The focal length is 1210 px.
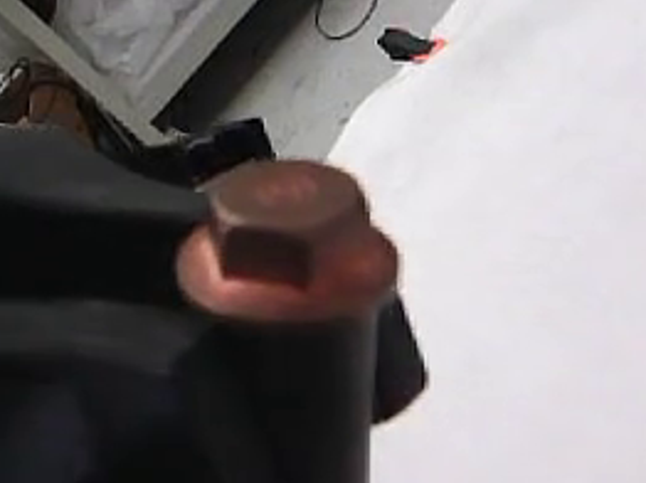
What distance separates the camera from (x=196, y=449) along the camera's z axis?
0.381 feet

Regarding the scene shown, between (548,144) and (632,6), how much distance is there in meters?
0.090

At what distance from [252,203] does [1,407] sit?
3.2 cm

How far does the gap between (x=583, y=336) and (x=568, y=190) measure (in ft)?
0.289

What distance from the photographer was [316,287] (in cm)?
11.4

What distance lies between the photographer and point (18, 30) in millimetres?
2212

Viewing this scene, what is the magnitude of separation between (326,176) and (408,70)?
62.5cm

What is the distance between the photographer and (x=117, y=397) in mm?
116

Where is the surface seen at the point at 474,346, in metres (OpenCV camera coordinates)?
(0.070, 0.048, 0.559)

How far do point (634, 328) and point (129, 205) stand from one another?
40.4 cm

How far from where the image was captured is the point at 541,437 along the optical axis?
0.504 m

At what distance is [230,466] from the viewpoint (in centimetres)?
11.7

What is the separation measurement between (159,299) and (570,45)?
54.8 centimetres

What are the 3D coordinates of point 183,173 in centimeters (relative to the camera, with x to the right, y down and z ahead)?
(-1.7, -0.8, 14.4)

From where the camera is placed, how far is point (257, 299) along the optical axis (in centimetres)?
11.5

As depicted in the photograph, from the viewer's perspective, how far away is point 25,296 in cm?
14.0

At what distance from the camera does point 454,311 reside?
1.907ft

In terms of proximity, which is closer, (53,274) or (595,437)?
(53,274)

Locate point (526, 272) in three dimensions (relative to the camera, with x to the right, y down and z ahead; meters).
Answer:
(0.094, 0.014, 0.567)
